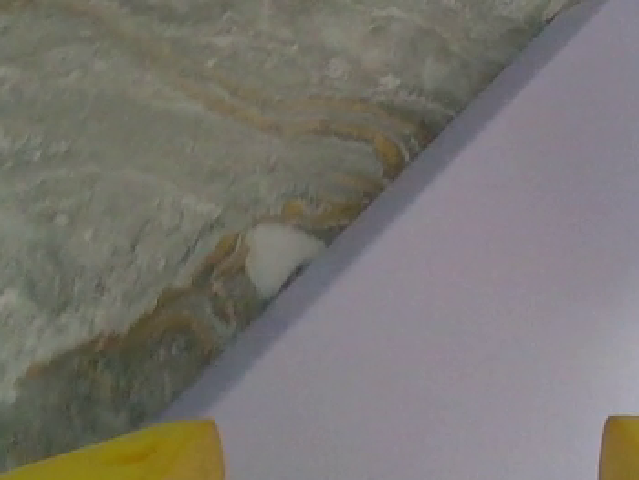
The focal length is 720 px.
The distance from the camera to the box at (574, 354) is 6.8 in.
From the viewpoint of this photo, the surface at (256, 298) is 7.6 in away.
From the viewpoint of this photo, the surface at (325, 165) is 7.8 in away.
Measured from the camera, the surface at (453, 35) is 8.1 in away.
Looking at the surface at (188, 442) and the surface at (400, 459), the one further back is the surface at (400, 459).
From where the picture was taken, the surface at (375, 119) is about 7.9 in away.
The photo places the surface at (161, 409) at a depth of 7.4 in.
